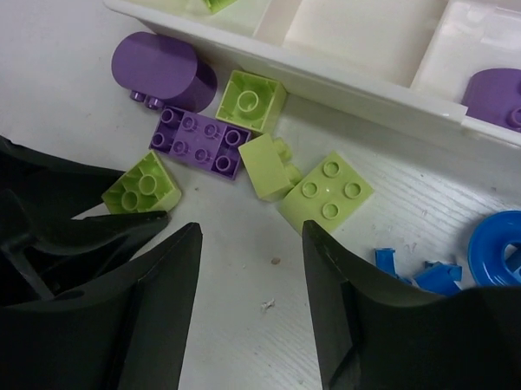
Input: In a top-to-bottom list of what's in the photo, would the lime brick @ (146, 188) be placed after the purple lego @ (162, 71)?
Output: yes
Input: Tearing strips off a print of this image starting at its bottom, which of the lime brick @ (146, 188) or the purple lego @ (162, 71) is torn away first?
Output: the lime brick
